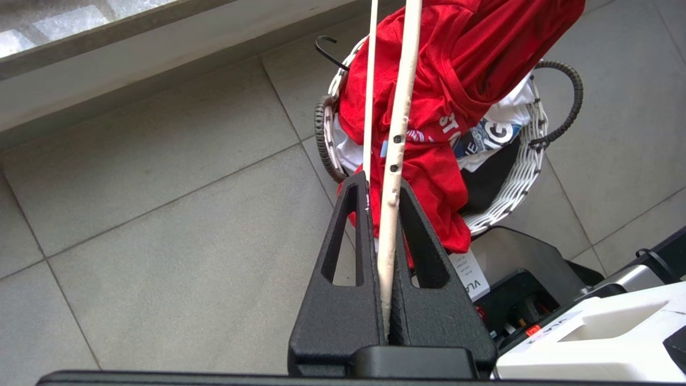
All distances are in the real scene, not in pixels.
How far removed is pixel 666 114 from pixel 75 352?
1.687 metres

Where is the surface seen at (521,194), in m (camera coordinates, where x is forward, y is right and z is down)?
(0.574, 0.293, -0.001)

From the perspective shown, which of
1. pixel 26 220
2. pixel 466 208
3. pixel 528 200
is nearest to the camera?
pixel 466 208

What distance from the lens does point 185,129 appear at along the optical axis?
31.84 inches

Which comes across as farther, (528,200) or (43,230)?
(528,200)

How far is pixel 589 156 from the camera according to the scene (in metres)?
1.009

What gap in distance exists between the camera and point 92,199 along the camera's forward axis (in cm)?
76.1

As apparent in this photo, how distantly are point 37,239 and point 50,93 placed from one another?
1.030 ft

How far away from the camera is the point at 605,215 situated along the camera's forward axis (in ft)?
3.316

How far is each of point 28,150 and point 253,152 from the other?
0.456 m

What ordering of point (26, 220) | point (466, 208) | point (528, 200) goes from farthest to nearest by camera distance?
point (528, 200), point (26, 220), point (466, 208)

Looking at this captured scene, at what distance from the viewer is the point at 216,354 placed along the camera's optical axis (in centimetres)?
78.4

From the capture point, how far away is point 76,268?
74.6 centimetres

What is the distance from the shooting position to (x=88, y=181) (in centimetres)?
76.1

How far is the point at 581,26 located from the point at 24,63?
52.09 inches

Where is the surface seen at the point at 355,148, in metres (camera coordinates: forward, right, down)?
(0.518, 0.019, -0.068)

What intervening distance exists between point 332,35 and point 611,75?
841mm

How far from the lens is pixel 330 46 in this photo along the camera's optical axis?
88.5 cm

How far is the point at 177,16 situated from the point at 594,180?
3.660 ft

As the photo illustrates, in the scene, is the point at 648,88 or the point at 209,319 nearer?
the point at 209,319

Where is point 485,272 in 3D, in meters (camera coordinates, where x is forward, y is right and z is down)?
(0.643, 0.263, 0.141)

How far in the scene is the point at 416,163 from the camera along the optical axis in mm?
476

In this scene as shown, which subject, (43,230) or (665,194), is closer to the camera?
(43,230)
